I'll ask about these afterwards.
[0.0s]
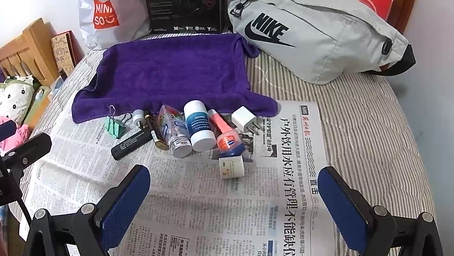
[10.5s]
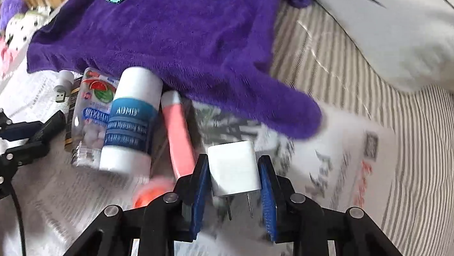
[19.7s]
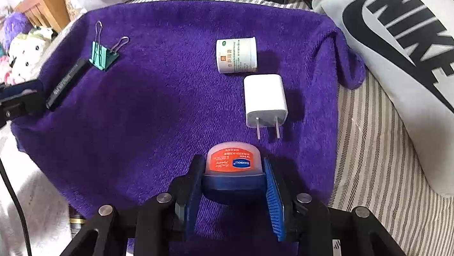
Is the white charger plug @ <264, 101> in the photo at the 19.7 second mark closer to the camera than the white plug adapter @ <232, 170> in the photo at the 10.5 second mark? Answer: No.
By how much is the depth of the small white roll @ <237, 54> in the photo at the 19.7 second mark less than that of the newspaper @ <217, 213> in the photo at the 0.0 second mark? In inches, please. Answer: 3.0
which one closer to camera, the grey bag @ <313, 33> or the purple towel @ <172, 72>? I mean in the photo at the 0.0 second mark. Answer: grey bag
